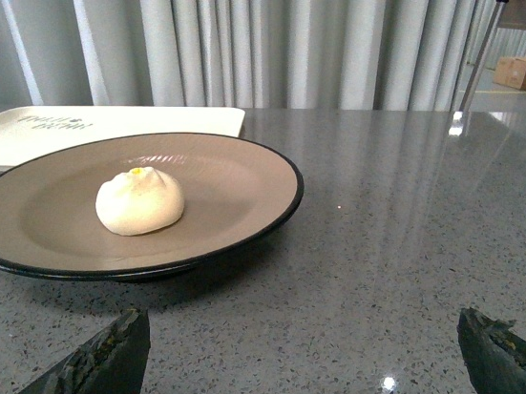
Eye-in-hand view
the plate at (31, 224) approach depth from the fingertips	0.140 meters
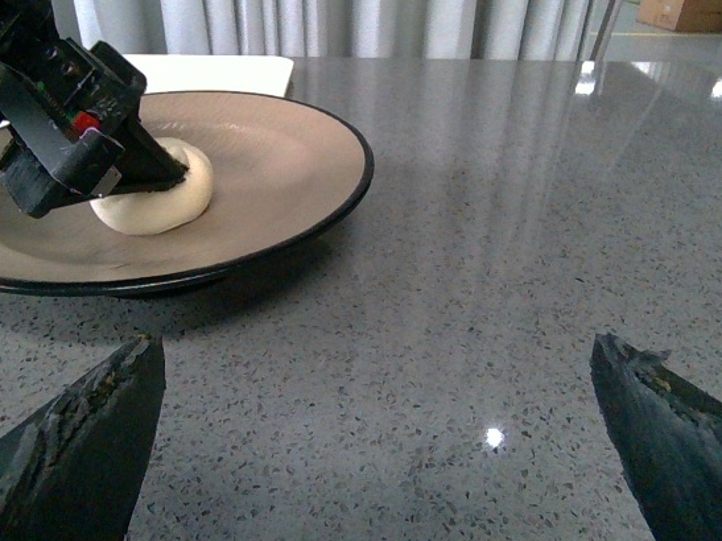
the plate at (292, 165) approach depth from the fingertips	0.201 meters
